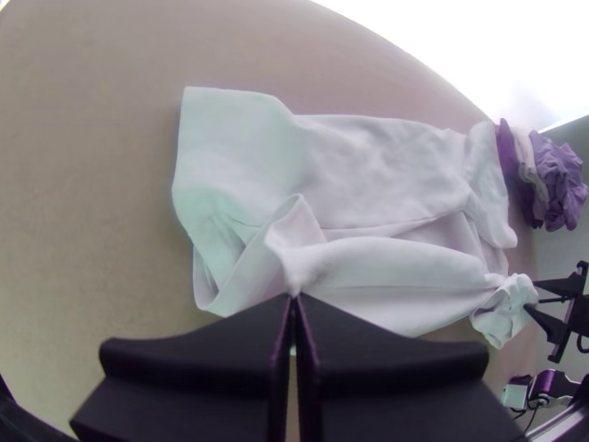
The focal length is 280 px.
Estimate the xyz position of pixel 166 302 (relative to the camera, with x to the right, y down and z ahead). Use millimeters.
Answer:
(-89, 56, 176)

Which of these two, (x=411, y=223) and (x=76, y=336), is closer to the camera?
(x=76, y=336)

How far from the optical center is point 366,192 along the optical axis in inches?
10.55

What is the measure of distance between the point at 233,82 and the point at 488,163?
436mm

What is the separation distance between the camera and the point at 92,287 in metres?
0.152

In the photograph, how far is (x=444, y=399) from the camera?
0.036m

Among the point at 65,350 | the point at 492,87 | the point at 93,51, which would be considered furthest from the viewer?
the point at 492,87

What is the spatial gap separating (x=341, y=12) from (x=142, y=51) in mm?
321

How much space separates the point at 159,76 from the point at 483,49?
2.699 ft

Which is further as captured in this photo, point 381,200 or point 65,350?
point 381,200

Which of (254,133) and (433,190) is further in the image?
(433,190)

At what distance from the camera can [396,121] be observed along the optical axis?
320mm

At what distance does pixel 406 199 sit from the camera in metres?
0.294

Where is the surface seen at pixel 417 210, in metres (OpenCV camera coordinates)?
(0.138, -0.012, 0.295)

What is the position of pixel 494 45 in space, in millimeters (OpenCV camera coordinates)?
(566, -500, 528)

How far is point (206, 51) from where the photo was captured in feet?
0.753

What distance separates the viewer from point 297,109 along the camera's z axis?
26.3cm

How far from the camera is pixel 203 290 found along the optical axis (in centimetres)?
18.4

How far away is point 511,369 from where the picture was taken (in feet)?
1.389

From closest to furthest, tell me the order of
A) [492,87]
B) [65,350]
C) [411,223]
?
[65,350]
[411,223]
[492,87]

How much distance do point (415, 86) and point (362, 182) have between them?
260mm

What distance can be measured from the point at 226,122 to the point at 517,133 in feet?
2.226

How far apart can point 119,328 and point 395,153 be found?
318mm
